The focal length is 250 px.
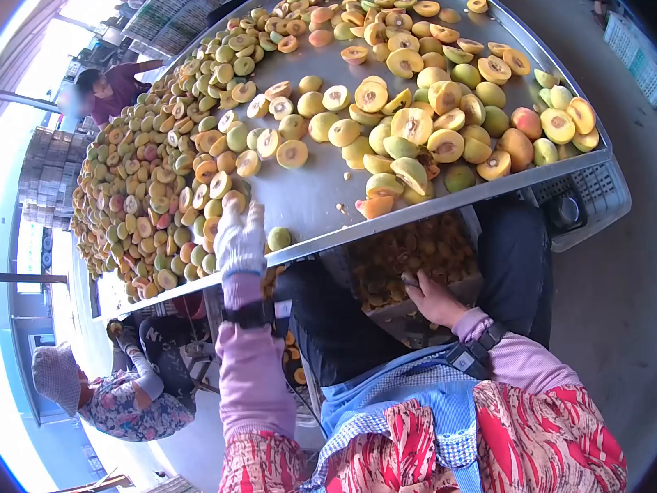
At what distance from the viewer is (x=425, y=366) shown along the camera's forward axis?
1.046 ft

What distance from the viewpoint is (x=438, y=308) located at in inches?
13.88

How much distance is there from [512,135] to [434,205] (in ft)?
0.624

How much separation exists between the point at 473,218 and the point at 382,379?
367 millimetres

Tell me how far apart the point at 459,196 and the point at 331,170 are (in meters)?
0.244

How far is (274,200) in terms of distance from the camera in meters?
0.509

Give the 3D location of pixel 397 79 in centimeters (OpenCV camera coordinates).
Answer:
(14.9, -36.0, 44.2)

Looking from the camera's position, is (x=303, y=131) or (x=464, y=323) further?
(x=303, y=131)

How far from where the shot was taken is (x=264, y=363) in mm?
288

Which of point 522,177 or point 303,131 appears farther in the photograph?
point 303,131

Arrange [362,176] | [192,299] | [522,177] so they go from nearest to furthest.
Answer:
[522,177] → [362,176] → [192,299]

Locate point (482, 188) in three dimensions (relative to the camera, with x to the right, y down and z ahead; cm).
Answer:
(21.6, -8.3, 30.0)

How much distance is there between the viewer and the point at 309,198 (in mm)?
473

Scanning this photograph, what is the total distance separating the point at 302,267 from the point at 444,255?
1.090 ft

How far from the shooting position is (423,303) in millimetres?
377

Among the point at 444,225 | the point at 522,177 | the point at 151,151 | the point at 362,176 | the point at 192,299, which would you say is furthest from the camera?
the point at 192,299

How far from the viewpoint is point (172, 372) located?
28.82 inches

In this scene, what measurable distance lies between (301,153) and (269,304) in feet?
0.943

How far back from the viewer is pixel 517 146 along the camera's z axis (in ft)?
0.948

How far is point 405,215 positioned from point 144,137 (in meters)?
0.902

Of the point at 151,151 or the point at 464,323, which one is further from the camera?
the point at 151,151

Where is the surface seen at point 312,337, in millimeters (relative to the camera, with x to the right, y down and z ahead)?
(-27, 151, 402)

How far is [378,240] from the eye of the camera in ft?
2.089
